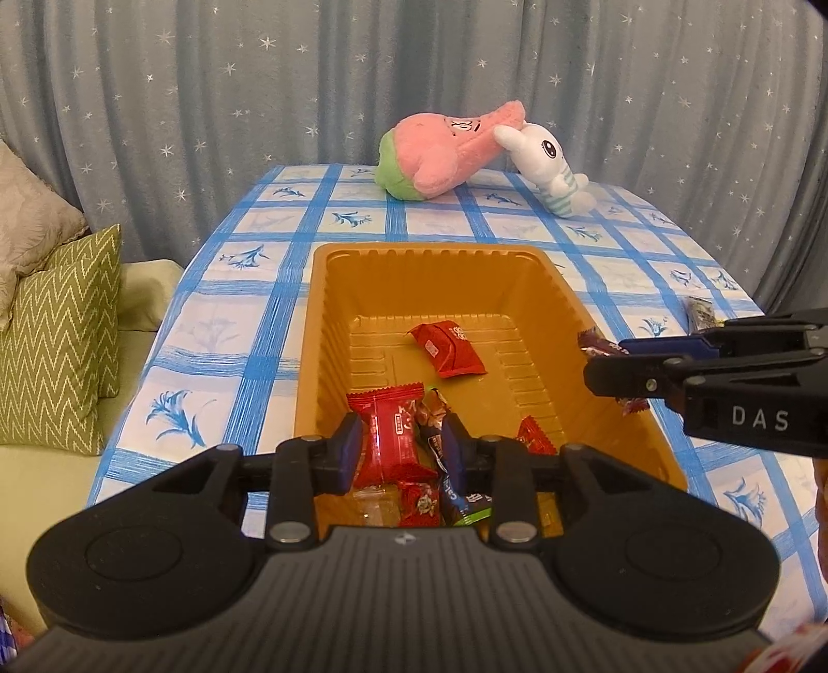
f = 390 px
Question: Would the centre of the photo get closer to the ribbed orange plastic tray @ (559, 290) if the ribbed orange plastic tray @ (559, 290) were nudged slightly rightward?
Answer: no

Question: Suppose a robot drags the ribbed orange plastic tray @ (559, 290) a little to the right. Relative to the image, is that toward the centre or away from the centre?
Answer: away from the centre

